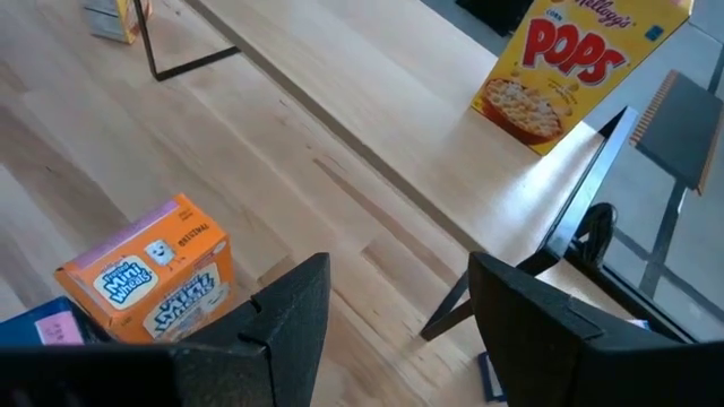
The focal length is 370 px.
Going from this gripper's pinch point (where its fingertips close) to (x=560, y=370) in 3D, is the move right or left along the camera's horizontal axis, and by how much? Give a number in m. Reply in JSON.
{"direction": "right", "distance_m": 0.023}

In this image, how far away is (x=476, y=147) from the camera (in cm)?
27.2

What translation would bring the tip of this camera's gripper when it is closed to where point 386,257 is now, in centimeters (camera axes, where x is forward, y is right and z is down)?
(26.4, 0.7, 3.4)

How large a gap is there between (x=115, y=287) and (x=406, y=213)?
0.288 m

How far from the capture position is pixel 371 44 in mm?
305

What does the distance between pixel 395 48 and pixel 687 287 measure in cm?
208.7

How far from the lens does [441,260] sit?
38.9 centimetres

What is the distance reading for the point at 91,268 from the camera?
177 millimetres

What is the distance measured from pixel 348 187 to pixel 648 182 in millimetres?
2332

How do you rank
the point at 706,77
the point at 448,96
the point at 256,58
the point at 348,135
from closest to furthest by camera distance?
the point at 348,135
the point at 256,58
the point at 448,96
the point at 706,77

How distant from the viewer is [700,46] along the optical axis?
3415 mm

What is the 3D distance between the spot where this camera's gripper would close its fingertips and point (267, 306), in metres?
0.049

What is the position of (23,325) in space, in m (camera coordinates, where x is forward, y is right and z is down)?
(0.159, -0.152, 0.053)

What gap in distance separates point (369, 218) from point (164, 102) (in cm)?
25.9

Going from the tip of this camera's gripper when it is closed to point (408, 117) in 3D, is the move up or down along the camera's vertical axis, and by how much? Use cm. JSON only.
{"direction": "up", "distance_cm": 8.3}

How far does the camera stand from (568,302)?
0.072 meters

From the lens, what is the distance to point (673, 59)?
123.47 inches

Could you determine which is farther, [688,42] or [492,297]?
[688,42]

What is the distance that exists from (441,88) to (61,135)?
1.173 feet

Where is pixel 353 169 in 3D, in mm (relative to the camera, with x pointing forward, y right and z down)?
(423, -18, -42)

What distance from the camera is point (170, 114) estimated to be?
1.289 ft

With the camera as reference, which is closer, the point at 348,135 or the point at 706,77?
the point at 348,135

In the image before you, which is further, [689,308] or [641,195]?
[641,195]

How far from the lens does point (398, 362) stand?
31.9 cm

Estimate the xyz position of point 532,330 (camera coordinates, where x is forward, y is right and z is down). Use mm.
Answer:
(72, 32, 25)

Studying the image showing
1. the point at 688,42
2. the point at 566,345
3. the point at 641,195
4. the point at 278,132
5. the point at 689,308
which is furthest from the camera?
the point at 688,42

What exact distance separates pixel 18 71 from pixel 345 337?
1.388ft
